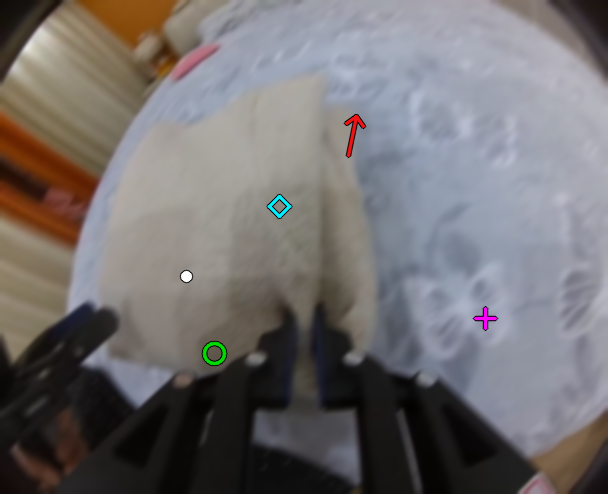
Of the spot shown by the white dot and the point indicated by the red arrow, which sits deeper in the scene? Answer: the point indicated by the red arrow
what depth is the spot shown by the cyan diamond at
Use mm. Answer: around 121 millimeters
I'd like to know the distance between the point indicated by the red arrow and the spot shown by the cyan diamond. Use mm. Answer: around 151 millimeters
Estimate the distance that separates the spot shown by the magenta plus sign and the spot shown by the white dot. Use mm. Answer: around 185 millimeters
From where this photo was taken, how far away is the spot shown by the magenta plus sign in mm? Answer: around 109 millimeters
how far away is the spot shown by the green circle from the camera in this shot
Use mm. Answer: around 118 millimeters
